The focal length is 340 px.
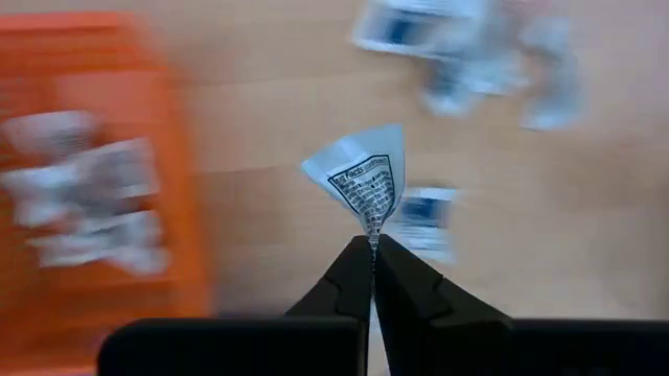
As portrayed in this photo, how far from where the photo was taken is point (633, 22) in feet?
0.603

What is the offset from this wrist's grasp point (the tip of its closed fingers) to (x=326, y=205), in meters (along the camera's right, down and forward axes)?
(-0.016, -0.009, 0.093)

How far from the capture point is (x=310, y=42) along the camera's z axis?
0.174 m

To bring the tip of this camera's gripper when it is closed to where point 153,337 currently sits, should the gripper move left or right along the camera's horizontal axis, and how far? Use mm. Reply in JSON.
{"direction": "left", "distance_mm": 29}

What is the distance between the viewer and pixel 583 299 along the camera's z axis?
0.237 metres

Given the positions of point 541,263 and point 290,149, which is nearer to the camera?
point 290,149

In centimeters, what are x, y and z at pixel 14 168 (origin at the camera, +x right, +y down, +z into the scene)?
(-16.6, -1.1, 17.3)

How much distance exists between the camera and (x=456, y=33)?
17.5cm

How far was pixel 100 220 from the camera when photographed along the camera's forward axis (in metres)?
0.180

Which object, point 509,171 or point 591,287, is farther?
point 591,287

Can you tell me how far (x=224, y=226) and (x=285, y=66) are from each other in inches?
3.89

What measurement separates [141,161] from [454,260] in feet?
0.638

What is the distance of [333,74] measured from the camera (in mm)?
180

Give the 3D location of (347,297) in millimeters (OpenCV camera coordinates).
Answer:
(2, 20, 64)

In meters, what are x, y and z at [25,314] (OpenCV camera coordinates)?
(-0.166, 0.067, 0.179)

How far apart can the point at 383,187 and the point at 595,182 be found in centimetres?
18.1

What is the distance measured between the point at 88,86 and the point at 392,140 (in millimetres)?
162

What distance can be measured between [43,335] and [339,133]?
7.34 inches

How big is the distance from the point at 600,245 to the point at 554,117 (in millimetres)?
100

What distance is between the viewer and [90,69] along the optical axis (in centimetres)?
16.8

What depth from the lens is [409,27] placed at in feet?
0.563

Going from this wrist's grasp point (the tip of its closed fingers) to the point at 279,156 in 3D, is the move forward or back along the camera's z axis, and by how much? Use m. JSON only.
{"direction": "forward", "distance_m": 0.082}

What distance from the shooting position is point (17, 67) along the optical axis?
162 millimetres

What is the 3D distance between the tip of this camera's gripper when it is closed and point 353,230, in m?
0.099

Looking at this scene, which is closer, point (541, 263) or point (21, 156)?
point (21, 156)
